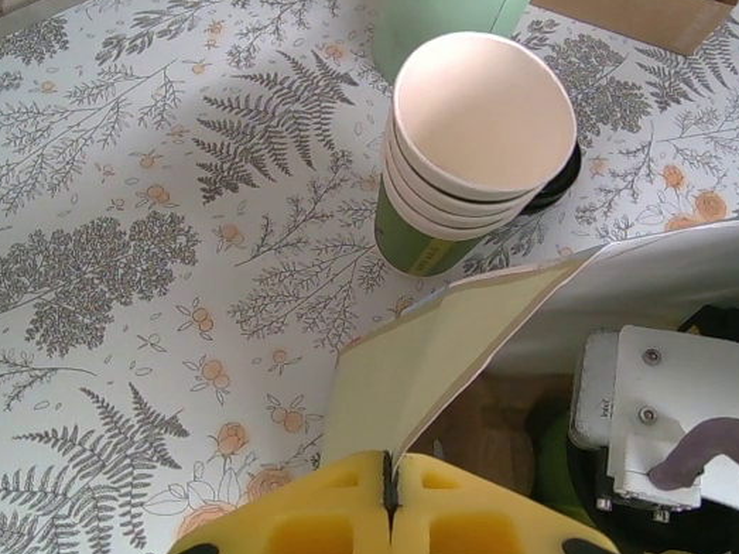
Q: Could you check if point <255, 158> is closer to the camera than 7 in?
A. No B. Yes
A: A
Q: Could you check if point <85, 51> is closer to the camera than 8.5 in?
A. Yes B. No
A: B
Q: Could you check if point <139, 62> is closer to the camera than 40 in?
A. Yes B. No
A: A
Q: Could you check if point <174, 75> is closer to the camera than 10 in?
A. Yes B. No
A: B
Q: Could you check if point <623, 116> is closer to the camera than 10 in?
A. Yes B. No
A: B
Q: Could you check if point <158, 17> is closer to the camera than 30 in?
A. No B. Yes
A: B
